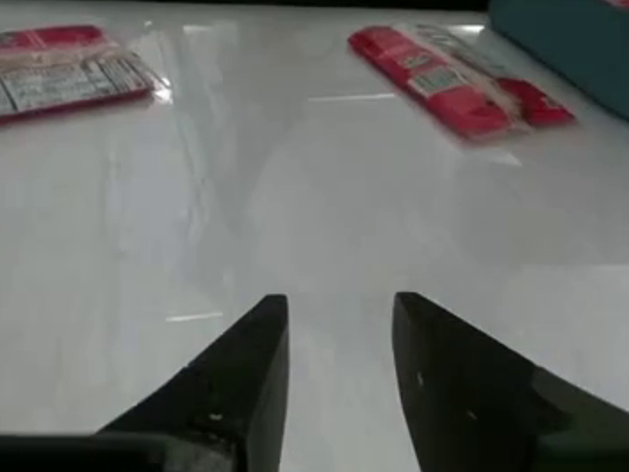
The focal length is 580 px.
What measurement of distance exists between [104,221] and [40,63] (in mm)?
150

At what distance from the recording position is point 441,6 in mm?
589

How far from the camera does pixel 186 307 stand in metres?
0.240

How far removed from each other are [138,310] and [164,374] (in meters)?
0.034

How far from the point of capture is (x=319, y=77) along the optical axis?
0.429m

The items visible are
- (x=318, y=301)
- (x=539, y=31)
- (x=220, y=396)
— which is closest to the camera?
(x=220, y=396)

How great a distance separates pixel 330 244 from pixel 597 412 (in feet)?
0.731

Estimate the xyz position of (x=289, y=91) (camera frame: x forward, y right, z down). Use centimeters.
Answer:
(40.4, -1.8, -10.2)

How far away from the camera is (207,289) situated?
25.0cm

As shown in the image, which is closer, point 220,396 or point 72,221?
point 220,396

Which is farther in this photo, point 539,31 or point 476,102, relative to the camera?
point 539,31

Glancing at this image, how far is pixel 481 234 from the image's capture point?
312 mm

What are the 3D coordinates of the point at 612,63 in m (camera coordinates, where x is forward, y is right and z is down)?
(0.433, 0.219, -0.128)

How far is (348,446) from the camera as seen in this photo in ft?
0.672

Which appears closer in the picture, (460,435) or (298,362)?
(460,435)

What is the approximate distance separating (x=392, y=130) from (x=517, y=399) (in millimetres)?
329

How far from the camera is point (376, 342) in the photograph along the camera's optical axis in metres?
0.243

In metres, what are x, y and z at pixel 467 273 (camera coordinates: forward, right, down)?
(0.286, 0.074, 0.018)

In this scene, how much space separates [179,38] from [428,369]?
41.9cm

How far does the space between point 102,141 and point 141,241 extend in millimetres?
90

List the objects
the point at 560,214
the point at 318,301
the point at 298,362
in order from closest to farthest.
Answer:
the point at 298,362, the point at 318,301, the point at 560,214

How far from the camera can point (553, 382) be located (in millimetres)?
72

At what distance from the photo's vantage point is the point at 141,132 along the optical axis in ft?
1.098
